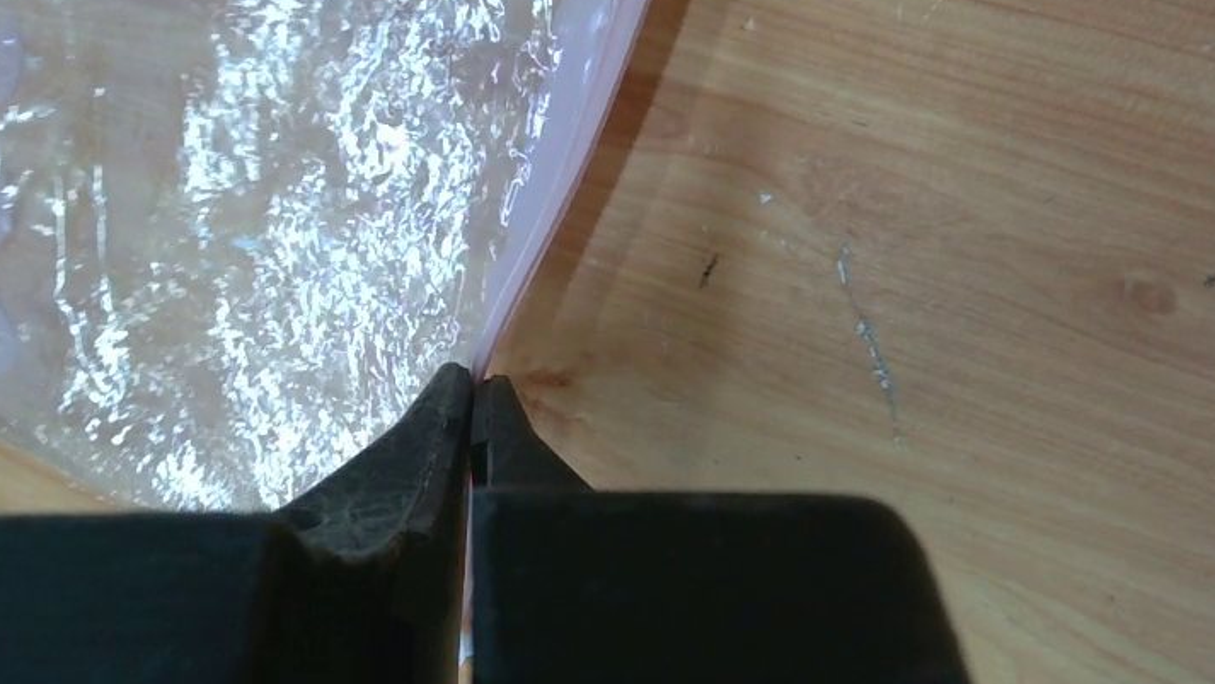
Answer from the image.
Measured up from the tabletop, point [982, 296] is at 0 mm.
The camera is 143 mm above the tabletop.
